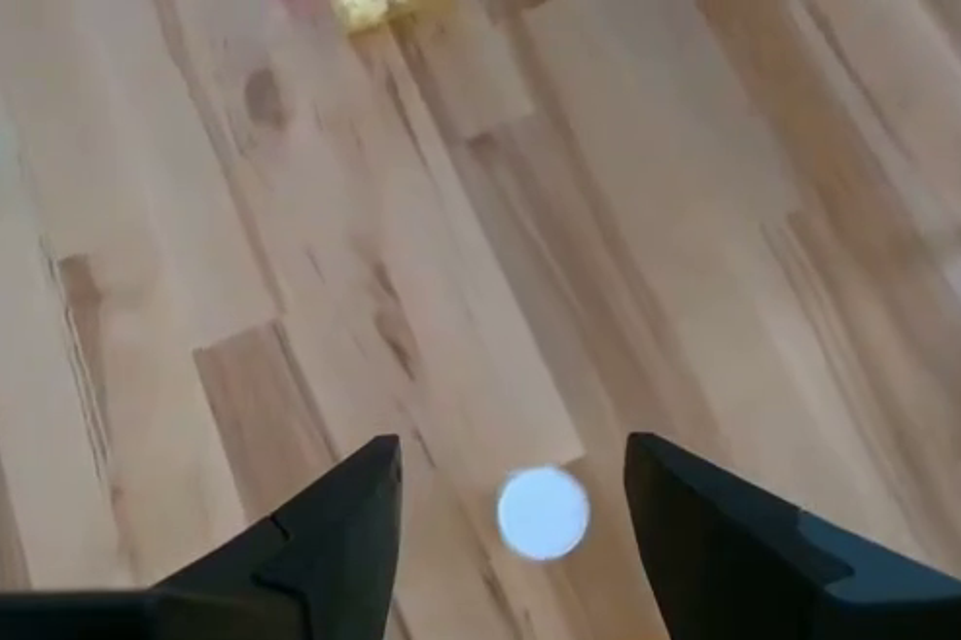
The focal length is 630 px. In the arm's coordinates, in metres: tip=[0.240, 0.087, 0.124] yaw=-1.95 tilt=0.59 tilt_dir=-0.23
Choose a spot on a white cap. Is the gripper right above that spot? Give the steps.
White cap: at (543, 502)
Going straight down, the gripper lands at: (525, 472)
Gap right in the picture ≈ 0.006 m
Gap up in the picture ≈ -0.009 m
Picture right, in the arm's axes = (cos(yaw), sin(yaw)) = (cos(-1.95), sin(-1.95)) = (-0.370, -0.929)
Picture up, in the arm's axes = (-sin(yaw), cos(yaw)) = (0.929, -0.370)
Move = gap right × picture right + gap up × picture up = 0.006 × (-0.370, -0.929) + (-0.009) × (0.929, -0.370) = (-0.011, -0.002) m
Goal = tip + move = (0.240, 0.087) + (-0.011, -0.002) = (0.229, 0.085) m
Distance to move = √((-0.011)² + (-0.002)²) = 0.011 m
Lined up (within 0.02 m)? 0.011 < 0.02, so yes
